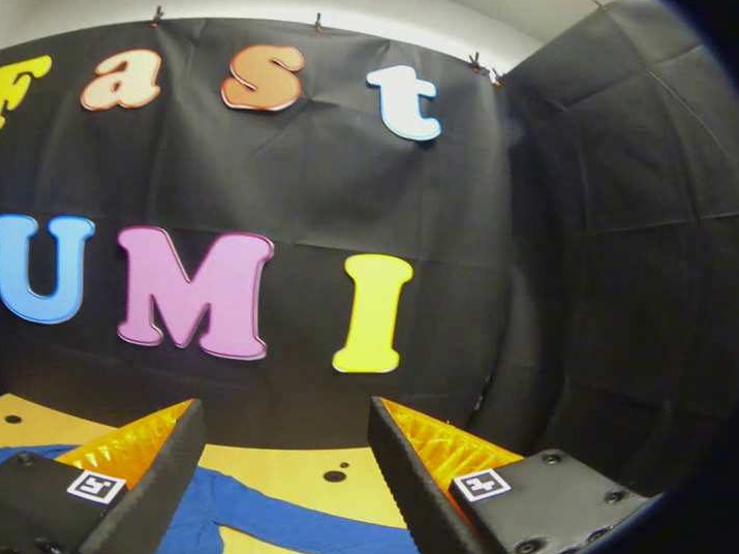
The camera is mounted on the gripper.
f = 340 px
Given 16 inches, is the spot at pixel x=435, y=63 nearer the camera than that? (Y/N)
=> N
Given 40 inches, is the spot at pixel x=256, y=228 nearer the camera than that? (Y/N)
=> Y
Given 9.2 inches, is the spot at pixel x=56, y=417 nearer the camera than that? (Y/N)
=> N
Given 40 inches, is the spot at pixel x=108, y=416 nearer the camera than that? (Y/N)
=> Y
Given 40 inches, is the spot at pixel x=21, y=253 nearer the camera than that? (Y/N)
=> Y
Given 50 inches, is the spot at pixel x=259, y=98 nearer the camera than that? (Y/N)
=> Y
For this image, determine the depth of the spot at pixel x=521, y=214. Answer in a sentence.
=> It's about 36.3 inches away.
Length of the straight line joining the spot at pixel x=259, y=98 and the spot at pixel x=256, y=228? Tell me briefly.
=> Approximately 14.6 inches.
